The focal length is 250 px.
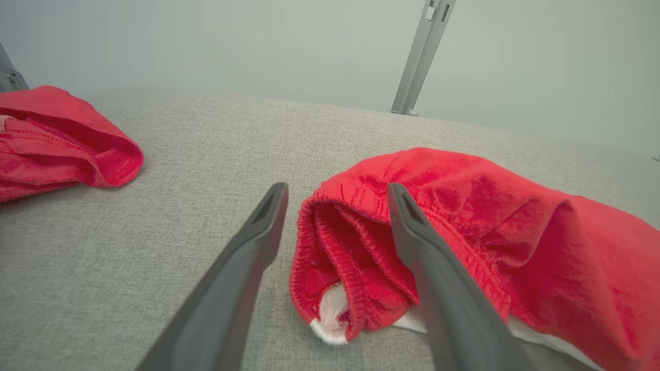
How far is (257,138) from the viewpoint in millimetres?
262

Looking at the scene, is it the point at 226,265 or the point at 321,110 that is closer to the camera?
the point at 226,265

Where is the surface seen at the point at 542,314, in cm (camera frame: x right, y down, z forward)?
(11.1, 7.2, 12.7)

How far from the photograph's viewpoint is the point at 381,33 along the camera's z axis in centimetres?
56.9

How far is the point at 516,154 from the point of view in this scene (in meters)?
0.33

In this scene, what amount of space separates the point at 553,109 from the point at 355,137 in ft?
2.50

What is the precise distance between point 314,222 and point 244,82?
59.2cm

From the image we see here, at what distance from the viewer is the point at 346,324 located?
128 mm

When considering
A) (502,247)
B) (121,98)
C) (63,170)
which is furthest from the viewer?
(121,98)

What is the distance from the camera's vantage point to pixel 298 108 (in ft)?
1.12

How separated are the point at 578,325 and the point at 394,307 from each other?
0.288ft

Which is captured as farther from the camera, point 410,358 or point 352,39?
point 352,39

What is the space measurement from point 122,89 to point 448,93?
27.62 inches

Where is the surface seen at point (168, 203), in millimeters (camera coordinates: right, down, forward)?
(-120, 19, 184)

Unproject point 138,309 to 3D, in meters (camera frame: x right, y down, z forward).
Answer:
(-0.103, 0.071, 0.131)

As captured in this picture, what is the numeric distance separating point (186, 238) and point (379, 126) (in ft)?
0.84

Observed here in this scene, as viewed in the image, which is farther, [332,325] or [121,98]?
[121,98]

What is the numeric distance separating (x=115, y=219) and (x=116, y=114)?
16.6cm

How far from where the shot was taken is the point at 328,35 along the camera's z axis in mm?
567

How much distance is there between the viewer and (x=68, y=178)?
0.17 meters

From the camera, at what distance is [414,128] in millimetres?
344

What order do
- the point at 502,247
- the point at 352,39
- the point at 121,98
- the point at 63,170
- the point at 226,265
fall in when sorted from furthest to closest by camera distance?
1. the point at 352,39
2. the point at 121,98
3. the point at 63,170
4. the point at 502,247
5. the point at 226,265

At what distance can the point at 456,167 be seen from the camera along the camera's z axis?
134 mm
